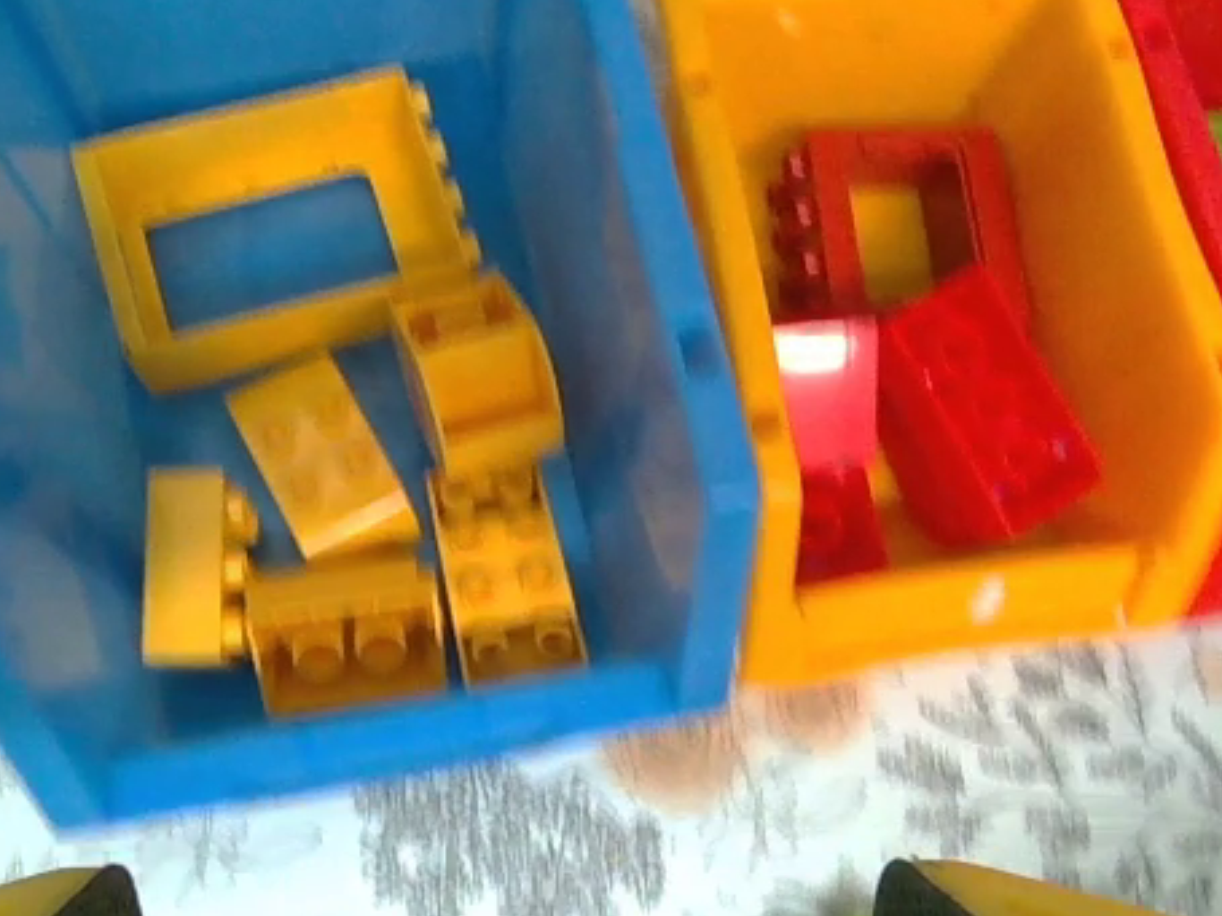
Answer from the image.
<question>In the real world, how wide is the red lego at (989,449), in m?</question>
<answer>Close to 0.046 m.</answer>
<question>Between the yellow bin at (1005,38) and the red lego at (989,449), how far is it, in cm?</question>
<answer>Best guess: 12.0 cm.</answer>
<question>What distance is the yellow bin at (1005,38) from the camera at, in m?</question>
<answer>It's roughly 0.290 m from the lens.</answer>
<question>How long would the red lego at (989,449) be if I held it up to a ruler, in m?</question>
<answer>Maybe 0.065 m.</answer>
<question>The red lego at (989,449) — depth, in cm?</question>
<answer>Maybe 26.8 cm.</answer>
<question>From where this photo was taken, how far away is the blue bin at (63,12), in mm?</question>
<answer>282 mm, roughly.</answer>
